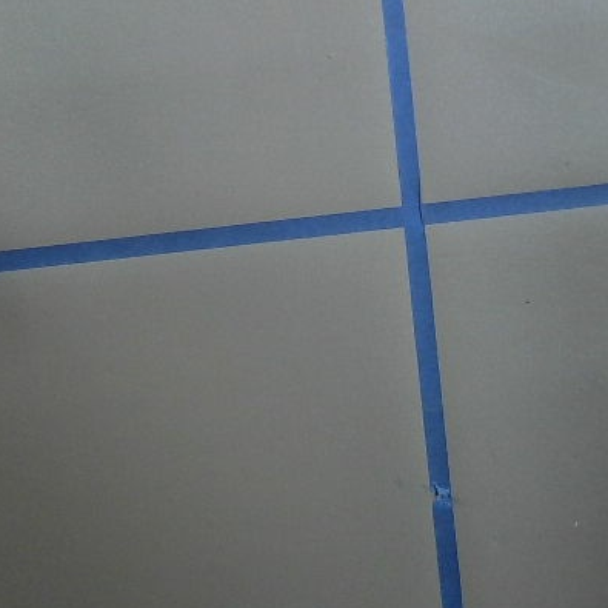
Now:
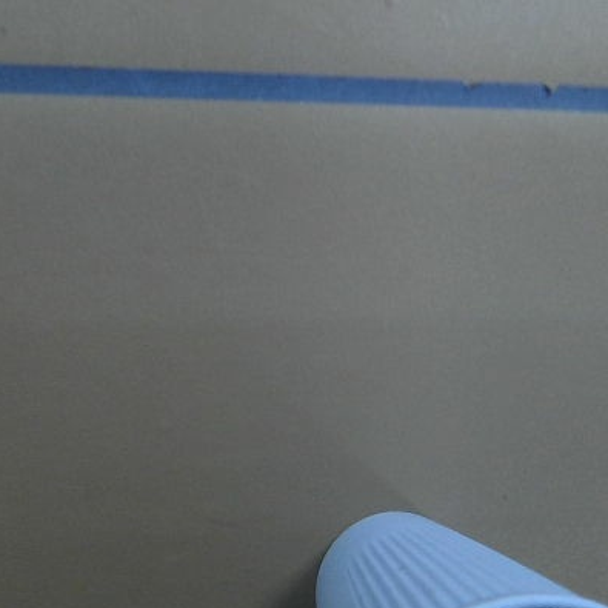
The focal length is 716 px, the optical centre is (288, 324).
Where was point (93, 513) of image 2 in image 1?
out of view
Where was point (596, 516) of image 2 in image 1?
out of view
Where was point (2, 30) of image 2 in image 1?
[565, 162]
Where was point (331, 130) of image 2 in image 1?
out of view
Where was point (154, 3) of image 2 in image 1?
out of view
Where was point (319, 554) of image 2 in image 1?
out of view
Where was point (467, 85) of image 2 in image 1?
out of view
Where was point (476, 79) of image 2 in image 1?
out of view
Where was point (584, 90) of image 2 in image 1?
out of view
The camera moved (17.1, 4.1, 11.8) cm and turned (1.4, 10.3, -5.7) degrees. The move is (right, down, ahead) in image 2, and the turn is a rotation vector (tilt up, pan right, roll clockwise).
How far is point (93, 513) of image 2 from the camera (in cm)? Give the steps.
Same point in image 1: out of view, so can't triangulate
Estimated depth ~ 24.7 cm
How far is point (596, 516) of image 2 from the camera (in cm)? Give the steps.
Same point in image 1: out of view, so can't triangulate
Estimated depth ~ 27.2 cm
